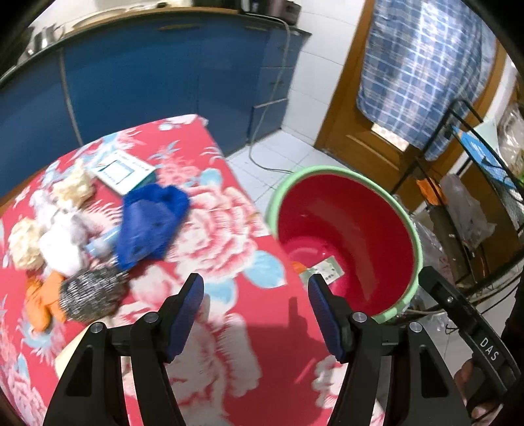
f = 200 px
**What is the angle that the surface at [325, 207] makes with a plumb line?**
4 deg

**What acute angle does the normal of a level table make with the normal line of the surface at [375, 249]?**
84 deg

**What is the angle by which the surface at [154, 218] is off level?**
40 deg

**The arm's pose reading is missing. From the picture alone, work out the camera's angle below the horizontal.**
51 deg

